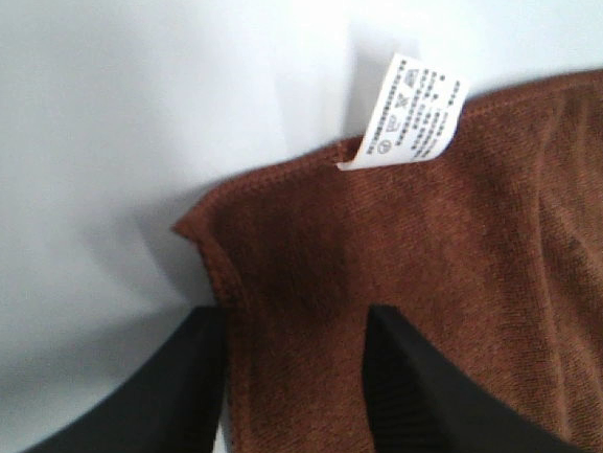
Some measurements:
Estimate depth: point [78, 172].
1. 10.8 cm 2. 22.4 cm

1

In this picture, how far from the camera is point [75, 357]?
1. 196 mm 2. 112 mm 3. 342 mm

2

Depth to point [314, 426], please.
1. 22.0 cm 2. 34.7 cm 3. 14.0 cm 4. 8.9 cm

3

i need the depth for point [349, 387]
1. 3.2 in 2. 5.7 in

2

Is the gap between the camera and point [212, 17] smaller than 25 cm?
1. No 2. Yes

2

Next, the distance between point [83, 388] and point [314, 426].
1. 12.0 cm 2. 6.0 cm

2

